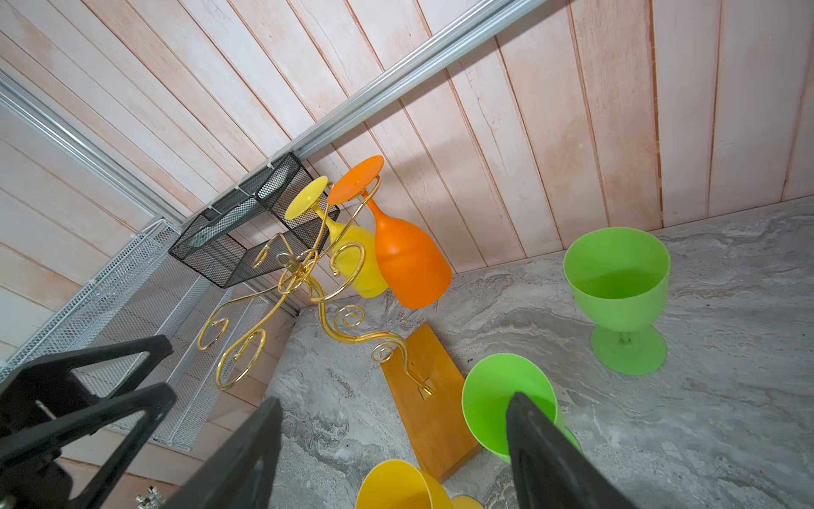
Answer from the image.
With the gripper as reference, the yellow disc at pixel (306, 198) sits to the left.
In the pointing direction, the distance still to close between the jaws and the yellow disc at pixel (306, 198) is 12.1 inches.
